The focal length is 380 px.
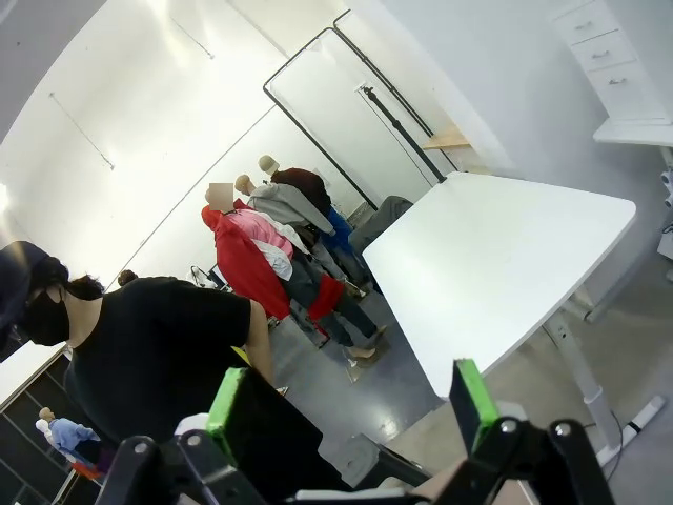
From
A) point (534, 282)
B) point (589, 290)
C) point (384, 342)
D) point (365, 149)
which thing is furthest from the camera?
point (365, 149)

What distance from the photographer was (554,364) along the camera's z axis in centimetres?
144.5

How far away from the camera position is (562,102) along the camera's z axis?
1.203 m

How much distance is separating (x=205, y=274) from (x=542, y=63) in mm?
4114

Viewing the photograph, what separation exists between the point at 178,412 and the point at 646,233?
196.0cm

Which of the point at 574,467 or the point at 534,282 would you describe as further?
the point at 534,282

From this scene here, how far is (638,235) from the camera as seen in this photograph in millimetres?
1356

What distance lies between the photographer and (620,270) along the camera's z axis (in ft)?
4.615

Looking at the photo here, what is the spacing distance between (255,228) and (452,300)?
1.726 m

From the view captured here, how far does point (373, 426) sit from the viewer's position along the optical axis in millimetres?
1982

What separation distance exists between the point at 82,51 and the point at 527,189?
16.736ft

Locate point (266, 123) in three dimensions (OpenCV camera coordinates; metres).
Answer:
(-0.830, -1.674, 4.252)

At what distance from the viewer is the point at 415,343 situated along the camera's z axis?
0.888m

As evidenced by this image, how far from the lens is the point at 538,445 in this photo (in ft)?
0.285

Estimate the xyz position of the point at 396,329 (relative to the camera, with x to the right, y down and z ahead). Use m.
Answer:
(0.435, 0.471, 2.649)

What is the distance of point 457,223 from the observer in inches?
48.16

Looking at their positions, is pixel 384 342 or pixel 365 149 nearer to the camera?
pixel 384 342

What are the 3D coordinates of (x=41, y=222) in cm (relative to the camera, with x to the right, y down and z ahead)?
(-427.8, -60.2, 428.7)

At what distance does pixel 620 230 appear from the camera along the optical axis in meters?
0.612

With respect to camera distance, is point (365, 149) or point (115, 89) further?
point (115, 89)

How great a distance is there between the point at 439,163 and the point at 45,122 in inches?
194.91

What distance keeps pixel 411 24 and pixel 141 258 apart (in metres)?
4.900

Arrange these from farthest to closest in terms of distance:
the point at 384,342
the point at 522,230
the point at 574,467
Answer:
1. the point at 384,342
2. the point at 522,230
3. the point at 574,467
